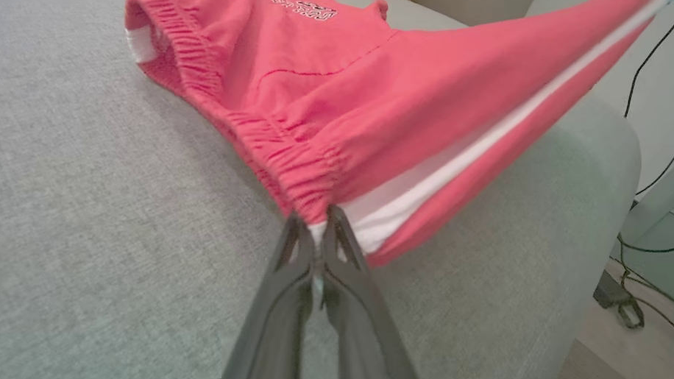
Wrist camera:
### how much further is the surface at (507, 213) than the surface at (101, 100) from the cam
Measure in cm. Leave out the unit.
4.0

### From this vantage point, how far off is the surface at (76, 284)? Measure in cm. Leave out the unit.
11.3

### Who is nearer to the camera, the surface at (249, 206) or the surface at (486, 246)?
surface at (249, 206)

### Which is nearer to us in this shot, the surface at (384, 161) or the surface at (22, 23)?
surface at (384, 161)

